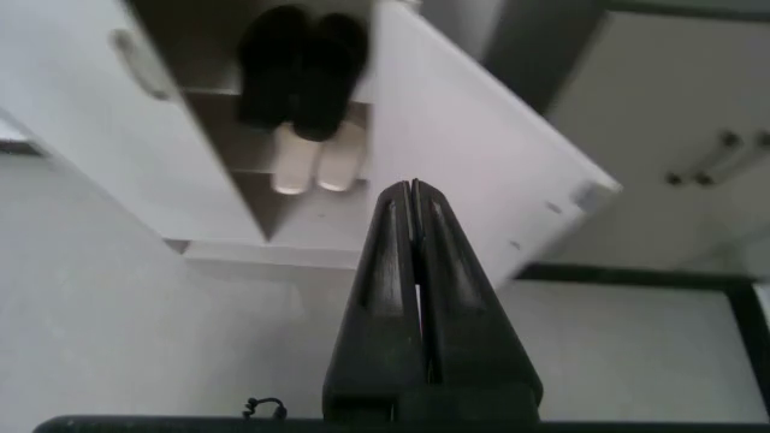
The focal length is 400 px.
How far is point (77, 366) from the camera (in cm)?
103.2
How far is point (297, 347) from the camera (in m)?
1.064
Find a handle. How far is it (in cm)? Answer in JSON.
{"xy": [124, 46], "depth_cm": 43.6}
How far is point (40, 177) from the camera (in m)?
1.222
